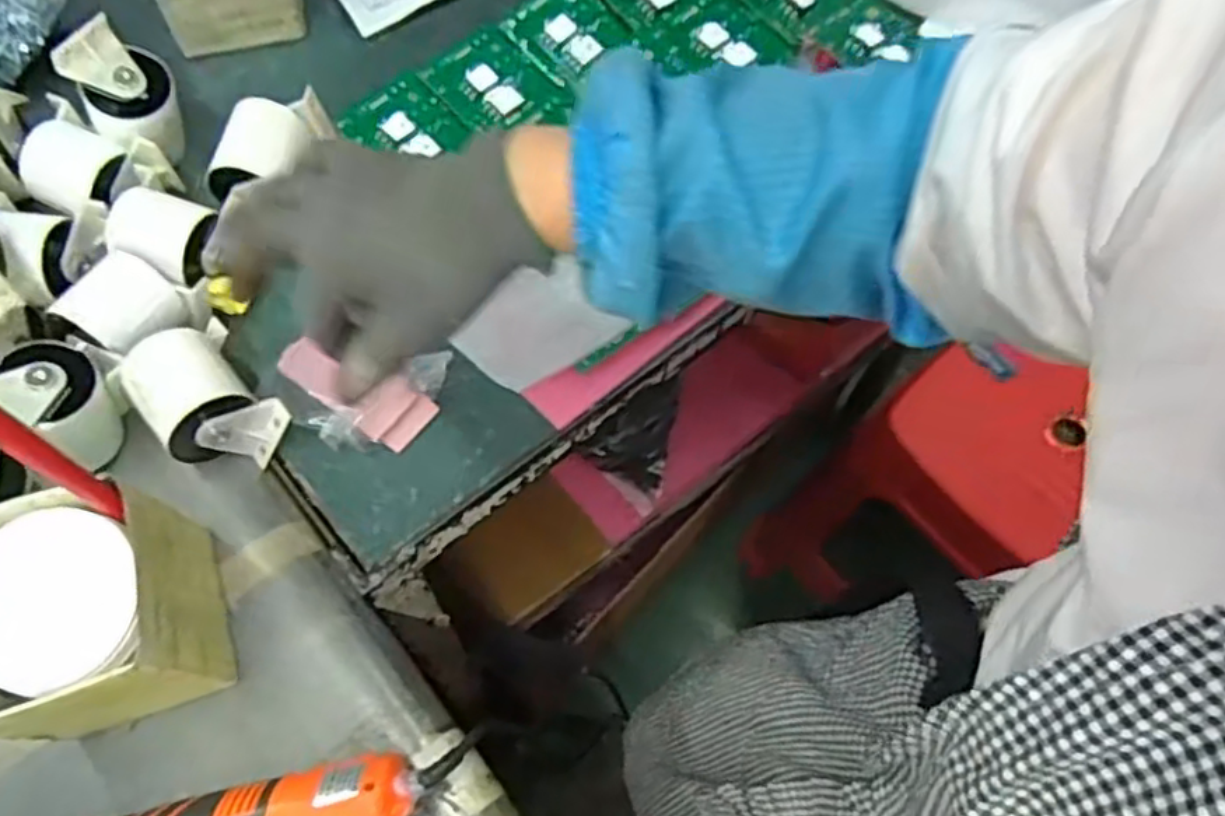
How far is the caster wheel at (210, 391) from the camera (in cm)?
53.8
